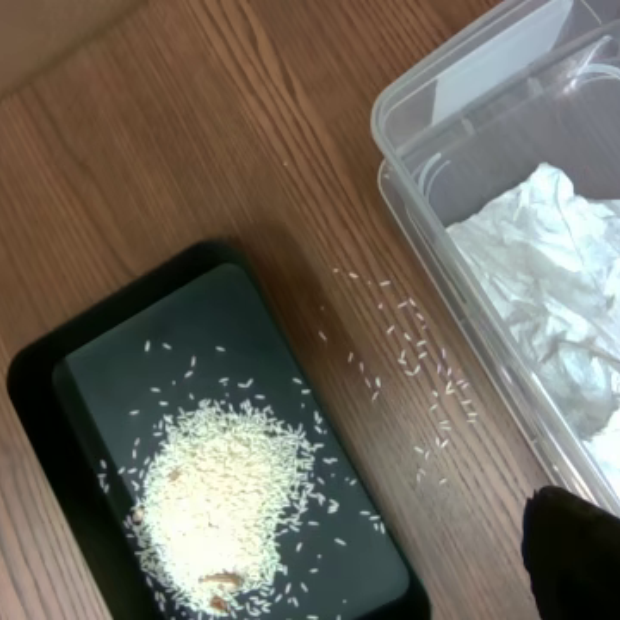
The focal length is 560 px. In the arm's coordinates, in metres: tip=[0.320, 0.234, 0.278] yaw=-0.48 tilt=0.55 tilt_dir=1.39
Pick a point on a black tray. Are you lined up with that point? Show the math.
Black tray: at (83, 372)
Where the gripper would land: (332, 392)
Gap right in the picture ≈ -0.181 m
Gap up in the picture ≈ 0.010 m
Picture right, in the arm's axes = (cos(yaw), sin(yaw)) = (cos(-0.48), sin(-0.48)) = (0.887, -0.462)
Picture up, in the arm's axes = (-sin(yaw), cos(yaw)) = (0.462, 0.887)
Move = gap right * picture right + gap up * picture up = -0.181 * (0.887, -0.462) + 0.010 * (0.462, 0.887) = (-0.156, 0.092) m
New position = tip + move = (0.320, 0.234) + (-0.156, 0.092) = (0.164, 0.326) m
Length of the move = sqrt((-0.156)^2 + 0.092^2) = 0.181 m
Lined up (within 0.02 m)? 0.181 >= 0.02, so no
